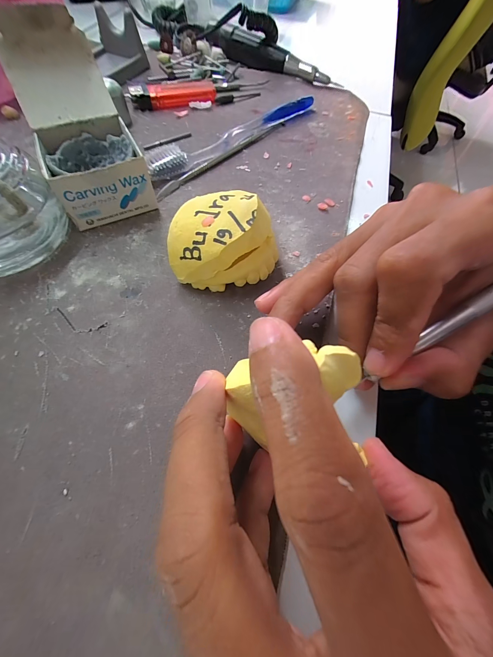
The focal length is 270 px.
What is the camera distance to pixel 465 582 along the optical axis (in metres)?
0.078

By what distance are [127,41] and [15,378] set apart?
356 mm

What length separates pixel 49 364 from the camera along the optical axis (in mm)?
132

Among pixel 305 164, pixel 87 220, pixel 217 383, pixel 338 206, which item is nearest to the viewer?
pixel 217 383

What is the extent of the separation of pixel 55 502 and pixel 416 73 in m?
1.410

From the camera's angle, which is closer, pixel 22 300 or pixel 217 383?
pixel 217 383

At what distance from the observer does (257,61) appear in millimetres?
296

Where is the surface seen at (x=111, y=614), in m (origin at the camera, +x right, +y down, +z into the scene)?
(-0.046, 0.098, 0.092)

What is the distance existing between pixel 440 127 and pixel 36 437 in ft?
7.516

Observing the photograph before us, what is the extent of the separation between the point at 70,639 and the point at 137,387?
0.278ft

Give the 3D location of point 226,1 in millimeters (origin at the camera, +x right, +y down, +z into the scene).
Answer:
(-27, -437, 358)

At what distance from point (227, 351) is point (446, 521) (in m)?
0.105

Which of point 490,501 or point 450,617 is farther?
point 490,501

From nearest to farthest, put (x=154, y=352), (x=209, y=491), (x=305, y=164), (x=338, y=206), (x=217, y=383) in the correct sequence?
(x=209, y=491) < (x=217, y=383) < (x=154, y=352) < (x=338, y=206) < (x=305, y=164)

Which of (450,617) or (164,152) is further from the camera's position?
(164,152)

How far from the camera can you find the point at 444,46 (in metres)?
0.830

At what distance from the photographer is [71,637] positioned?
0.291ft

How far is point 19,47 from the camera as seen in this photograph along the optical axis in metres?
0.159

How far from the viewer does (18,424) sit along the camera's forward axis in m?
0.119

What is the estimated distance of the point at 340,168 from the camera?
223 mm

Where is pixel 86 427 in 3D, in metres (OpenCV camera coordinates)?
(-0.072, 0.044, 0.120)

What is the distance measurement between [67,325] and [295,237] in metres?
0.146

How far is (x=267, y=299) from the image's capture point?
0.130 m
